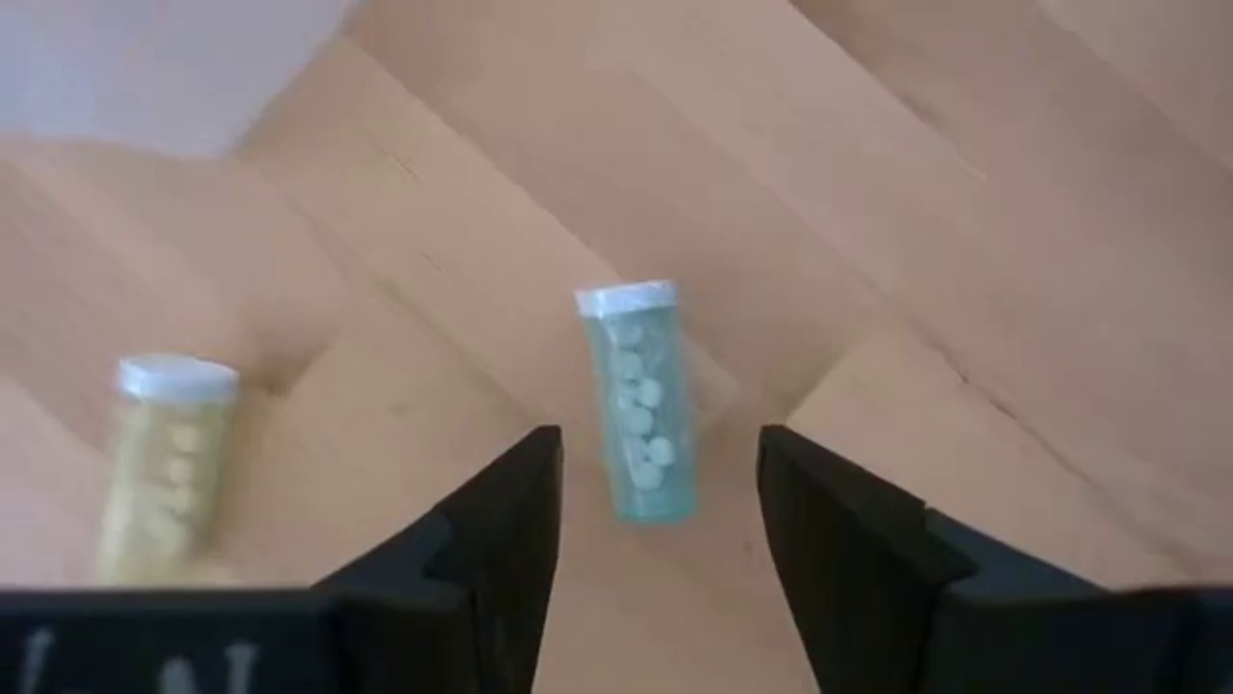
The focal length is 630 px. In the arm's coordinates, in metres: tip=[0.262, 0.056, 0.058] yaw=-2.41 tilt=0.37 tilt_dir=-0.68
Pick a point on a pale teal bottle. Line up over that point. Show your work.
Pale teal bottle: at (636, 394)
Where the gripper would land: (667, 419)
Offset right in the picture ≈ -0.007 m
Offset up in the picture ≈ 0.007 m
Picture right, in the arm's axes = (cos(yaw), sin(yaw)) = (cos(-2.41), sin(-2.41)) = (-0.744, -0.668)
Picture up, in the arm's axes = (-sin(yaw), cos(yaw)) = (0.668, -0.744)
Move = offset right × picture right + offset up × picture up = -0.007 × (-0.744, -0.668) + 0.007 × (0.668, -0.744) = (0.010, -0.001) m
Target = tip + move = (0.262, 0.056) + (0.010, -0.001) = (0.272, 0.055) m
Length of the move = √(0.010² + (-0.001)²) = 0.010 m
Already lined up (within 0.02 m)? 0.010 < 0.02, so yes
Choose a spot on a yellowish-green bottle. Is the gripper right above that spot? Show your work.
Yellowish-green bottle: at (172, 463)
Where the gripper would land: (667, 419)
Offset right in the picture ≈ -0.144 m
Offset up in the picture ≈ -0.015 m
Picture right, in the arm's axes = (cos(yaw), sin(yaw)) = (cos(-2.41), sin(-2.41)) = (-0.744, -0.668)
Picture up, in the arm's axes = (-sin(yaw), cos(yaw)) = (0.668, -0.744)
Move = offset right × picture right + offset up × picture up = -0.144 × (-0.744, -0.668) + (-0.015) × (0.668, -0.744) = (0.097, 0.107) m
Target = tip + move = (0.262, 0.056) + (0.097, 0.107) = (0.359, 0.163) m
Length of the move = √(0.097² + 0.107²) = 0.144 m
Lined up (within 0.02 m)? 0.144 ≥ 0.02, so no
